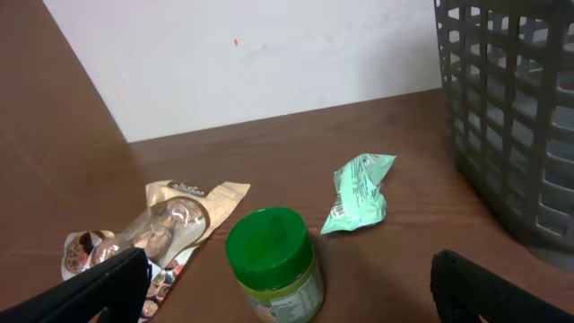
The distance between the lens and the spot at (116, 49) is 60.4 cm.
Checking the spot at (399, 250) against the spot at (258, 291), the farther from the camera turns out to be the spot at (399, 250).
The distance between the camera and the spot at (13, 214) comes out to 48.2 cm.
